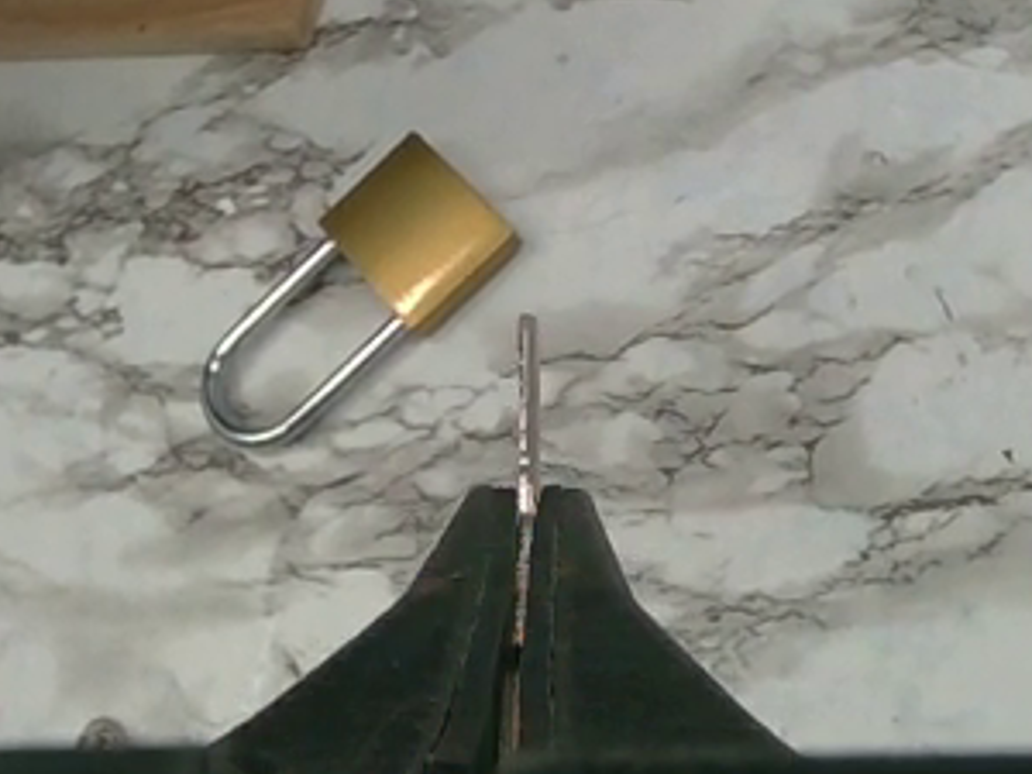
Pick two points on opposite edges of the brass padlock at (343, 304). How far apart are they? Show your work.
True size: about 11.6 cm
Endpoints: (214, 426), (470, 186)
Size in pixels = sqrt((470 - 214)^2 + (426 - 186)^2) = 351 px
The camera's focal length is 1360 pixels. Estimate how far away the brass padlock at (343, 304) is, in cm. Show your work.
Distance from the camera = focal length * true size / size in pixels = 1360 * 11.6 / 351 = 44.9 cm
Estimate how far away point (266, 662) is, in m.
0.42
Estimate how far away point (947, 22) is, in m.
0.42
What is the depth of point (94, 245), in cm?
49.3
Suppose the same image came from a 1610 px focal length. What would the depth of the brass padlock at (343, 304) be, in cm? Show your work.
Distance from the camera = focal length * true size / size in pixels = 1610 * 11.6 / 351 = 53.2 cm
